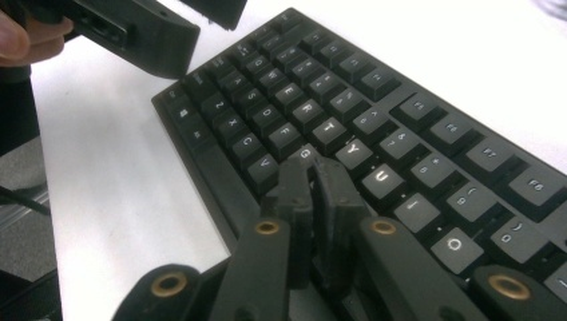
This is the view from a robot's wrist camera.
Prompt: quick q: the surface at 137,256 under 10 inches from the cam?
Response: Yes.

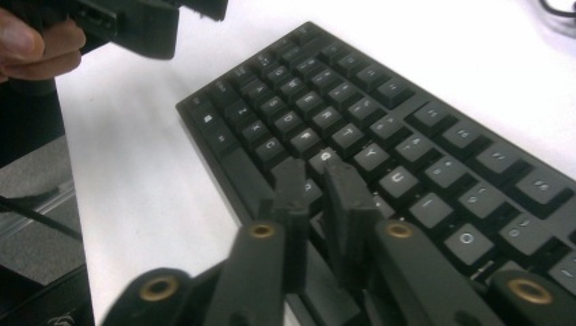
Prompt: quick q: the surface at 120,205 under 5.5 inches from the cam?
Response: No.

